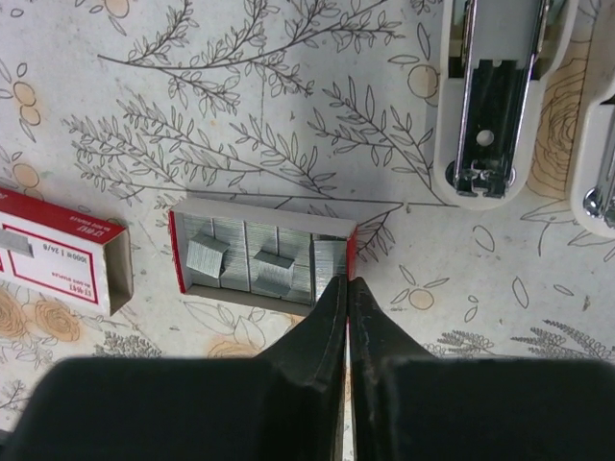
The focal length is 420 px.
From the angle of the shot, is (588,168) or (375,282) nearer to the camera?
(588,168)

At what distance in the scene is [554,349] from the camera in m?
0.14

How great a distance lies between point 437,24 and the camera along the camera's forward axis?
0.11 meters

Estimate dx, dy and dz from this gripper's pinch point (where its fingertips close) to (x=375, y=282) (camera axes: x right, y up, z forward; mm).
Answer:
(11, 0, 7)

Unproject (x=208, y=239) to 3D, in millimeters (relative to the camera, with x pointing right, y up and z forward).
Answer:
(-36, -3, 156)

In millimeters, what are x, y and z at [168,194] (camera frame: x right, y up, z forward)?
(-53, 14, 169)

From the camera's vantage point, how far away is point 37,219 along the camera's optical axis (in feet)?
0.59

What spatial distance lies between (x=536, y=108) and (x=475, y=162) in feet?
0.07

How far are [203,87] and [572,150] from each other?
0.12 metres

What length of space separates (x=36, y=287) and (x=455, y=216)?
0.595 feet

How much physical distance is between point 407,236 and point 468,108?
52 mm

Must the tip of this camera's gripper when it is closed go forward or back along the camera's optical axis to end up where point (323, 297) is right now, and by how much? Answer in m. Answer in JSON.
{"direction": "back", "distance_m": 0.027}

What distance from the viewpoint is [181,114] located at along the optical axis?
0.15 meters

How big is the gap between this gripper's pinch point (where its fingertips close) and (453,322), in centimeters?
4.3

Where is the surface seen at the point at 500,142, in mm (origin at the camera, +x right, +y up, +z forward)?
(50, 23, 104)

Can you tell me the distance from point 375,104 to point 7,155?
0.520 ft

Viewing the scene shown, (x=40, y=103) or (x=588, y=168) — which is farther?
(x=40, y=103)

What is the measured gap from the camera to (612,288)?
126 millimetres

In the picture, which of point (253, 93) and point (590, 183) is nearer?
point (590, 183)

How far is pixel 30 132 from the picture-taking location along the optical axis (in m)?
0.18

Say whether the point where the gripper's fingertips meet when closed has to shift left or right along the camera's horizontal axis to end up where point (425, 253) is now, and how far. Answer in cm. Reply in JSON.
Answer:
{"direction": "right", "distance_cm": 2.7}

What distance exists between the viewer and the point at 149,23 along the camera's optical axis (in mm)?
140

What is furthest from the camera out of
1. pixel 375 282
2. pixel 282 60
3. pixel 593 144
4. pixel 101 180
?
pixel 101 180

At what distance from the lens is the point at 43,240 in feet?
0.59

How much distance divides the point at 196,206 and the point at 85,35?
0.224 feet

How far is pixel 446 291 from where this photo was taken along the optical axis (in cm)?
14.6

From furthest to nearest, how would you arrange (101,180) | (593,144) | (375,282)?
(101,180) > (375,282) > (593,144)
